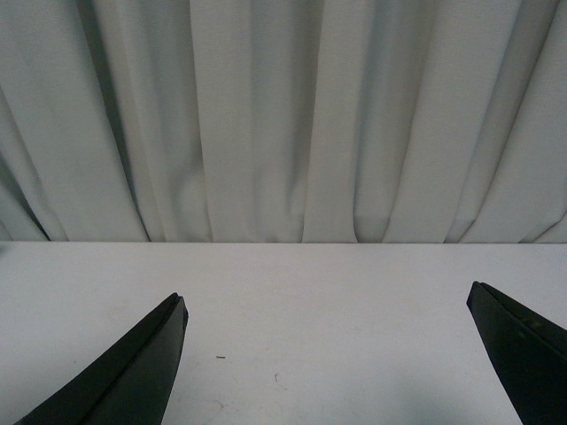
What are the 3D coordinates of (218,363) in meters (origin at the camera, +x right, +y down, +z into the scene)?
(-0.070, 0.157, 0.376)

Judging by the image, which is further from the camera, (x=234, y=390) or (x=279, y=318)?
(x=279, y=318)

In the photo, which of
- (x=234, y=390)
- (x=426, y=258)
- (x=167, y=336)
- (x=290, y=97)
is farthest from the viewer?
(x=426, y=258)

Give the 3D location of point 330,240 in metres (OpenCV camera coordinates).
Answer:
(0.074, 0.037, 0.559)

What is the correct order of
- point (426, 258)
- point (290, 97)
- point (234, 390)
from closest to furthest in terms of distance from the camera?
point (234, 390)
point (290, 97)
point (426, 258)

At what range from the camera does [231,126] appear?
1.420 ft

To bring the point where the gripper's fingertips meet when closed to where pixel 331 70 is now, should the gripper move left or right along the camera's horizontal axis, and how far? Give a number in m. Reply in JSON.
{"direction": "right", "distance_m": 0.045}

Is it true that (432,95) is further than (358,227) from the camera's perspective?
No

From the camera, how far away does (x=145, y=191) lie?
0.518m

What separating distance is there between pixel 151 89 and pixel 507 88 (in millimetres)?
423

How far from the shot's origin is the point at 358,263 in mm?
524

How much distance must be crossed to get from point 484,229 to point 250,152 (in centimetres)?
37.4

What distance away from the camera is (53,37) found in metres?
0.385

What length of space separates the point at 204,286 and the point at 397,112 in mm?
342

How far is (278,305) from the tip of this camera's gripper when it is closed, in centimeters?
36.2

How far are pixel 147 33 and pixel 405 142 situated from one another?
1.102 feet

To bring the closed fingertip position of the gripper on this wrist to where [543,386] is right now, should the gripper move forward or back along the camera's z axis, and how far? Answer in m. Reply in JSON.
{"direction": "back", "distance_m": 0.028}

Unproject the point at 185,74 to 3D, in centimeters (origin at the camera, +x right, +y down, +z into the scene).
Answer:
(-11.7, -16.9, 41.9)

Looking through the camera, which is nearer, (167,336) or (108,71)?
(167,336)

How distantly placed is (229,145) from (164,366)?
0.385 m

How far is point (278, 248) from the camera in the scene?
0.558 metres

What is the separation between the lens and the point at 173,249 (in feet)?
1.827

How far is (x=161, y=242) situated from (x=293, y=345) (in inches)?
11.57

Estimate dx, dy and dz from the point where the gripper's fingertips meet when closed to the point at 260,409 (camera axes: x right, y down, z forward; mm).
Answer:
(-30, 160, 231)

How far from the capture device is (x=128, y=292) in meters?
0.474

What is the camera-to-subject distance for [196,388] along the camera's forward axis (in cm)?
35.0

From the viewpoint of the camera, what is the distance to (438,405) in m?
0.333
